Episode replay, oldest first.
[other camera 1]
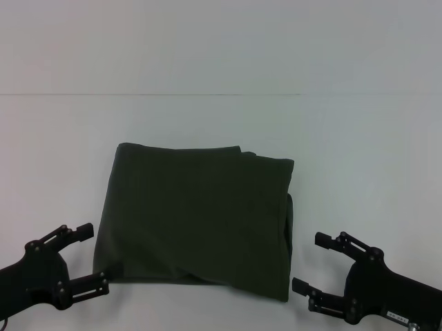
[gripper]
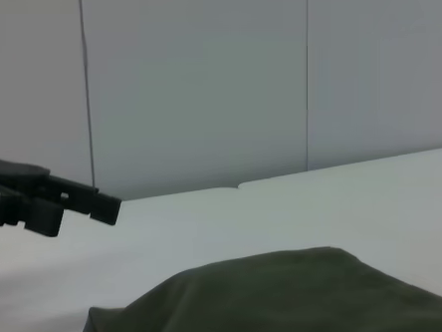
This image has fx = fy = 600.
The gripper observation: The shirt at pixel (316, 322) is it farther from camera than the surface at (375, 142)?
no
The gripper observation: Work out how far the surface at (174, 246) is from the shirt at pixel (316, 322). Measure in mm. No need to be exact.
248 millimeters
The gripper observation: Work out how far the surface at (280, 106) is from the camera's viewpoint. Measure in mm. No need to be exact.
1029 millimeters
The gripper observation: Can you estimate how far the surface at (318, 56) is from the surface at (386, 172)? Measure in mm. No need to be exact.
231 millimeters
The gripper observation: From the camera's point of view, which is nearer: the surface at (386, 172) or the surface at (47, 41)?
the surface at (47, 41)
